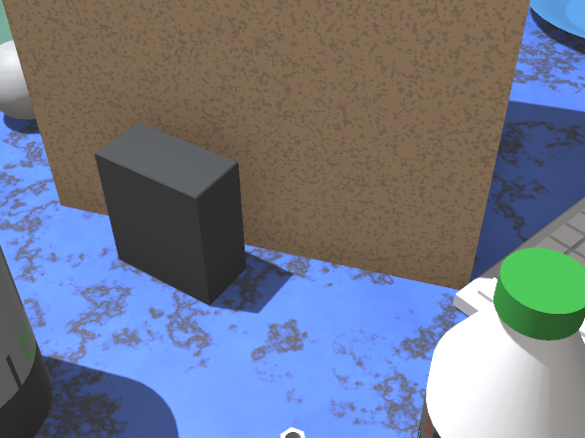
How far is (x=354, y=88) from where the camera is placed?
0.400 meters

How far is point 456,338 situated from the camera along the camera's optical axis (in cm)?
27.3

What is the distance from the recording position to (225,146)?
0.456 m

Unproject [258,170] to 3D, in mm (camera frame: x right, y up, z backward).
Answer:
(-22, 31, -461)

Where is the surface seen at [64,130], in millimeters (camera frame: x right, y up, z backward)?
(-154, 60, -490)

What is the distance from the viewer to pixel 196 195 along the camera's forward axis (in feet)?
1.337

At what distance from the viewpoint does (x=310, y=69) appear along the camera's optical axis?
40.1 cm

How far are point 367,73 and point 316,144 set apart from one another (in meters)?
0.060

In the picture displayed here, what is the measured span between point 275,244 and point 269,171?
64 millimetres

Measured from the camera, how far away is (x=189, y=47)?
1.363 ft

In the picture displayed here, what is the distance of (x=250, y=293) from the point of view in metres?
0.475

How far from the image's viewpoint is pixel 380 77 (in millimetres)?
391

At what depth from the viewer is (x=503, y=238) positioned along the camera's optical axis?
511mm

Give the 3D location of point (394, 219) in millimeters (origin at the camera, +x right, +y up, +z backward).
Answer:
(63, -1, -453)
